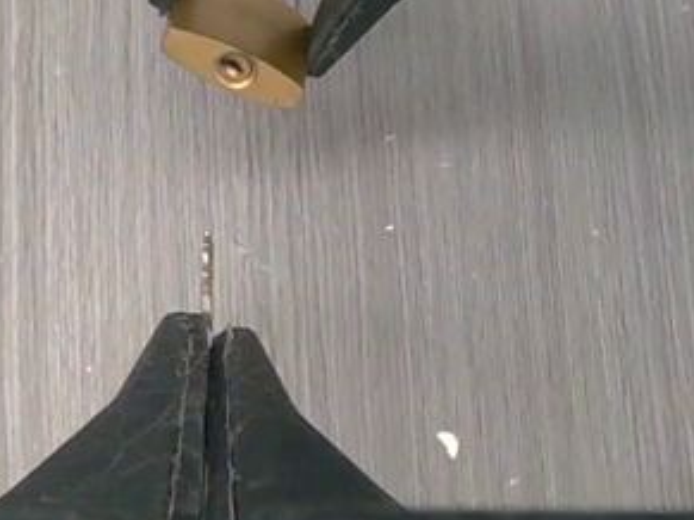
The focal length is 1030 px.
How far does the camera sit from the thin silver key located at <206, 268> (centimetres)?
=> Roughly 37.8 centimetres.
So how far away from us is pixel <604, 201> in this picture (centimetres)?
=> Roughly 40.7 centimetres.
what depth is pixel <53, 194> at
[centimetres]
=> Roughly 38.5 centimetres.
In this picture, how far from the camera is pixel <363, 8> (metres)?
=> Roughly 0.240 metres.
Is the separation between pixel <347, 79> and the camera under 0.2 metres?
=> No.
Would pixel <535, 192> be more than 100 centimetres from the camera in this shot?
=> No.
